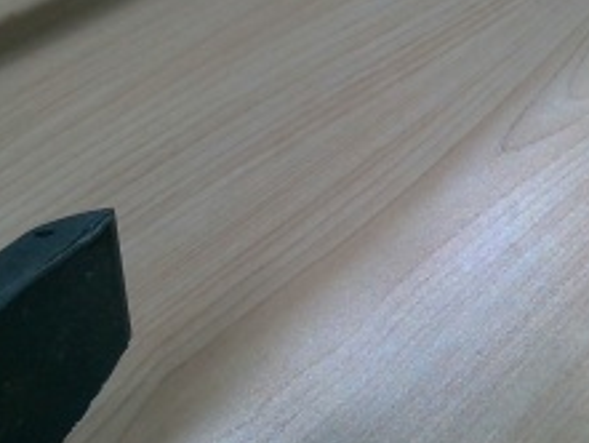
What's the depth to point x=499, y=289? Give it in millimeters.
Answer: 130 mm
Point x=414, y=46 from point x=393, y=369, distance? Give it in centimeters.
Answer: 11.9 cm
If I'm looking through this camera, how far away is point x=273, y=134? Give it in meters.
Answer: 0.180 m
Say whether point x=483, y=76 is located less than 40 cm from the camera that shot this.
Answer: yes
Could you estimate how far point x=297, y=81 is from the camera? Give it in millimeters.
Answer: 196 mm
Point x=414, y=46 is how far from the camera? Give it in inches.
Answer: 7.7 in
